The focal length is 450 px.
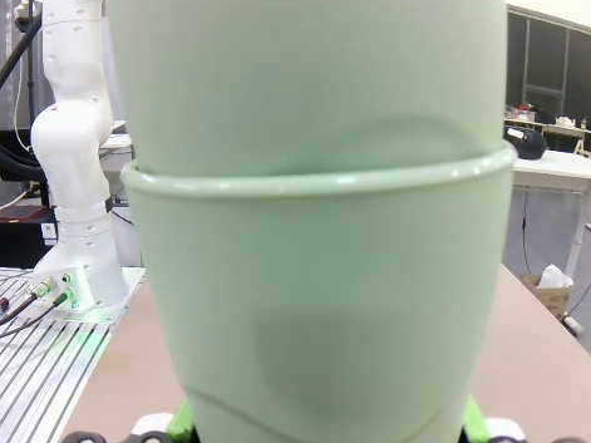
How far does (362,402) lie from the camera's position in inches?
2.81

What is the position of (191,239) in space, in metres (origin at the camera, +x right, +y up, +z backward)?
(-0.016, -0.003, -0.066)

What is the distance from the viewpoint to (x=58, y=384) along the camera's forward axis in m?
0.608

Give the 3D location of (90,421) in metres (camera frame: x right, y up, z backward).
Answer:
(-0.199, -0.191, -0.375)

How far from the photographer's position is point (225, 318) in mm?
69

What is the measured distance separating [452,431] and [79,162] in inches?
29.74

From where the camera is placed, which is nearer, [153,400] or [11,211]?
[153,400]

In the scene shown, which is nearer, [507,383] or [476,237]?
[476,237]

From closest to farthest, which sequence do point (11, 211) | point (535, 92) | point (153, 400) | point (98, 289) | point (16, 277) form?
1. point (153, 400)
2. point (98, 289)
3. point (16, 277)
4. point (11, 211)
5. point (535, 92)

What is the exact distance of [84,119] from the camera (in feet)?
2.276

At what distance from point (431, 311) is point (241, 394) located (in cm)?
3.6

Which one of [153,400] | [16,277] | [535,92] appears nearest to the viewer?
[153,400]

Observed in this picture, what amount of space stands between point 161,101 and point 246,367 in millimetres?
44

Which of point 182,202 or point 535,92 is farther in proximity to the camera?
point 535,92

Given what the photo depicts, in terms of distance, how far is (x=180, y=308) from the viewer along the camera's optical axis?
0.242ft

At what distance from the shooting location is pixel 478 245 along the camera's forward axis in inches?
2.68

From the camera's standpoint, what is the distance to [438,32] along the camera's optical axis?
55 millimetres

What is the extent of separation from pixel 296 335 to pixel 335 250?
1.5cm

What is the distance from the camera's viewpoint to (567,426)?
36.6 cm

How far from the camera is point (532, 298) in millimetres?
627

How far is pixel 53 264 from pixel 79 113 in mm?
309

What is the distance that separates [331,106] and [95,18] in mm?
796

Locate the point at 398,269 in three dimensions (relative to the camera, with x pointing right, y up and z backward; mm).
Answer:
(15, -7, -63)
